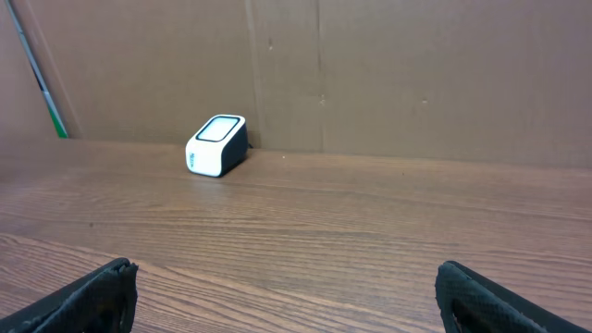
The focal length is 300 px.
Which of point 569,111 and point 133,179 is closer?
point 569,111

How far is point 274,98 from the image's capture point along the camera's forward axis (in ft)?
2.103

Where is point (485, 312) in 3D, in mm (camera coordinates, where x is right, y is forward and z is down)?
(47, 73, 36)

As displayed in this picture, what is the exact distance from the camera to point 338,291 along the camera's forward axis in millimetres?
314

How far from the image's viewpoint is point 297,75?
1.984 feet

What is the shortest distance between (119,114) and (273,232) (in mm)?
681

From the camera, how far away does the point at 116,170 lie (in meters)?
0.646

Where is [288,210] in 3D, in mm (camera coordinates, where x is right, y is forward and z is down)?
(-8, 459, 69)

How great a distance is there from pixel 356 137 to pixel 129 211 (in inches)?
17.32

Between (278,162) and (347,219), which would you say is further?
(278,162)

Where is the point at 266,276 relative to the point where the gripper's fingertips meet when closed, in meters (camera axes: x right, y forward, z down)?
(-0.030, 0.247, 0.092)

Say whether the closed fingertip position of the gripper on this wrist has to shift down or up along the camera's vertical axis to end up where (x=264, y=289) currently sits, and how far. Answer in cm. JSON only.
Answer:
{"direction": "down", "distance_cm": 10.0}

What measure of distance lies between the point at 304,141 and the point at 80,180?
1.561 feet

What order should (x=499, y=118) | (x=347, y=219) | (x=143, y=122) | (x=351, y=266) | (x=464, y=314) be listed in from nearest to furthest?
(x=464, y=314) < (x=351, y=266) < (x=347, y=219) < (x=499, y=118) < (x=143, y=122)

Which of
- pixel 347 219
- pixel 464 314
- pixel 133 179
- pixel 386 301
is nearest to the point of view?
pixel 464 314

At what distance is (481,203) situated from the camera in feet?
1.434

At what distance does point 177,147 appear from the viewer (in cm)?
75.2

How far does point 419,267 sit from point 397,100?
13.18 inches

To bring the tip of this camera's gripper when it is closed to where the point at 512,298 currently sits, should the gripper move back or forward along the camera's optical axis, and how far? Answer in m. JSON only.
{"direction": "back", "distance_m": 0.027}

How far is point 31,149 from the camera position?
82.5cm

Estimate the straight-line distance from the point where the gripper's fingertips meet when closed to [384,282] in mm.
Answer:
263

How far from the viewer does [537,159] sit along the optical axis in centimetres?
52.9

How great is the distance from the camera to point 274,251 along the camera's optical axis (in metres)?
0.378

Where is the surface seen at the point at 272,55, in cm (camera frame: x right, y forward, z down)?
(-4.2, 60.5, -22.0)

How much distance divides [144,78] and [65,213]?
395 millimetres

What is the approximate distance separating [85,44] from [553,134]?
42.15 inches

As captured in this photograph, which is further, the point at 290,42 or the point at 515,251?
the point at 290,42
